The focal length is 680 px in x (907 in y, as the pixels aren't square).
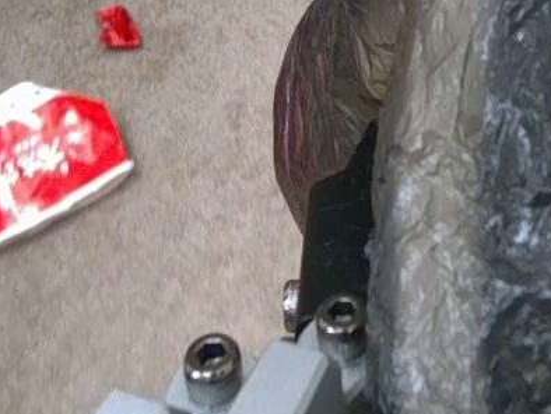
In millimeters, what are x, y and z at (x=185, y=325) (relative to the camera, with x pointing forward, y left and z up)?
(592, 73, -72)

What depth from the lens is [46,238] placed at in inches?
25.58

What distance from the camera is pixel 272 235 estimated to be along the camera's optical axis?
2.046 feet

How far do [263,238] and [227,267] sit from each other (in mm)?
37

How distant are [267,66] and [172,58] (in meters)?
0.105

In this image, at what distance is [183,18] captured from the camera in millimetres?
787

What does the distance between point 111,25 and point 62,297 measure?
0.268 m

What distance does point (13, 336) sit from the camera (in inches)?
23.78

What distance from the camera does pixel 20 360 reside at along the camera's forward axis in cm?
59.1

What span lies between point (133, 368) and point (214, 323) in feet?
0.222

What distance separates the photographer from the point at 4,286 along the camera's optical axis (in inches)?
24.79

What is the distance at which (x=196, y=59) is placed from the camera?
752mm

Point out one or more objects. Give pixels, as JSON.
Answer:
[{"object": "black liner", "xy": [498, 155]}]

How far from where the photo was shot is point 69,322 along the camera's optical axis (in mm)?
604

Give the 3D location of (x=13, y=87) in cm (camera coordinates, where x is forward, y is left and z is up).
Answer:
(71.2, 25.9, 9.1)
